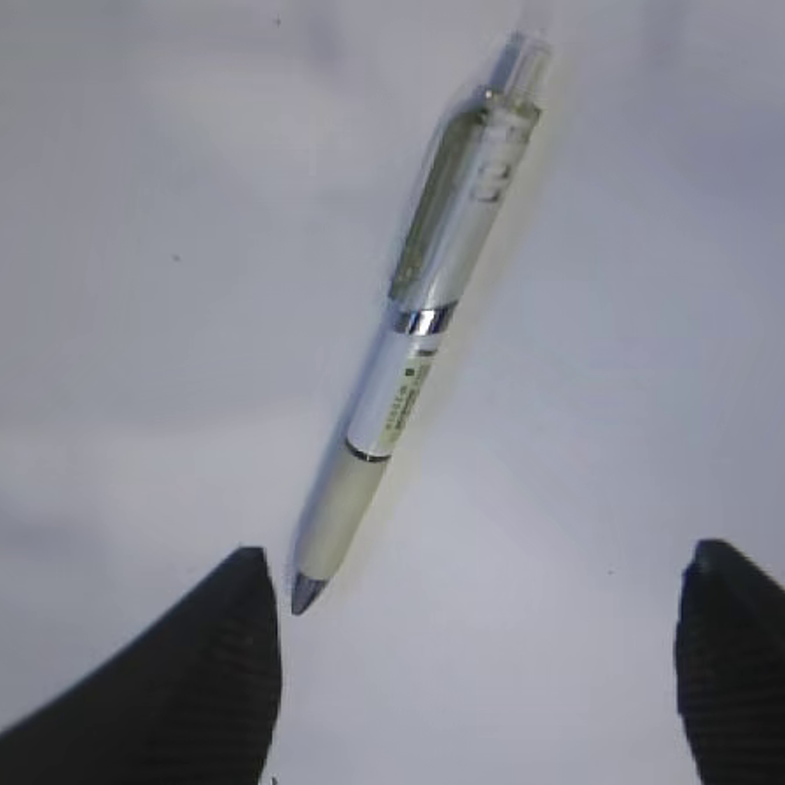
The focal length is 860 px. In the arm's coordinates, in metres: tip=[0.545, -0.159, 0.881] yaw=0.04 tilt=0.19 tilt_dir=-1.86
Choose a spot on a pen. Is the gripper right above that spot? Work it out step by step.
Pen: at (480, 141)
Spot straight below the gripper: (488, 292)
Gap right in the image ~ -0.002 m
Gap up in the image ~ 0.034 m
Image right, in the arm's axes = (cos(yaw), sin(yaw)) = (cos(0.04), sin(0.04)) = (0.999, 0.040)
Image up, in the arm's axes = (-sin(yaw), cos(yaw)) = (-0.040, 0.999)
Move = gap right * image right + gap up * image up = -0.002 * (0.999, 0.040) + 0.034 * (-0.040, 0.999) = (-0.003, 0.034) m
New position = tip + move = (0.545, -0.159) + (-0.003, 0.034) = (0.542, -0.125) m
Distance to move = sqrt((-0.003)**2 + 0.034**2) = 0.034 m
Lined up (within 0.02 m)? 0.034 >= 0.02, so no
